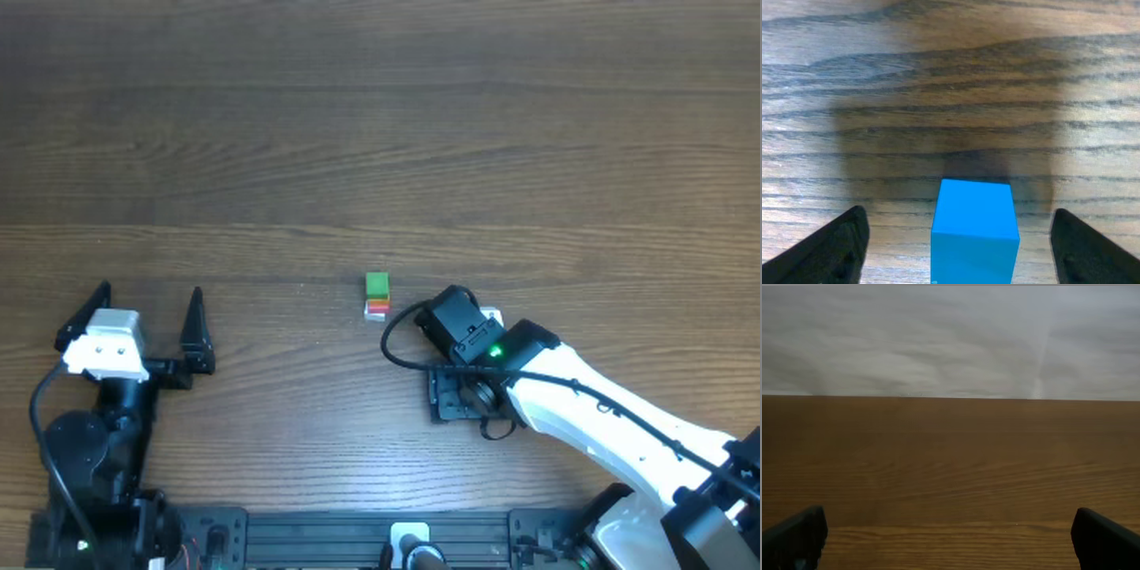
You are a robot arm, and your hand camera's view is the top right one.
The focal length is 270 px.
Measure how far the blue cube at x=974, y=210 sits above or below the gripper's centerline in the wrist view. Report lengths in centimeters. up: 1.5 centimetres
I need to line up with the blue cube at x=974, y=210. How far sideways in centimeters? right: 0.5 centimetres
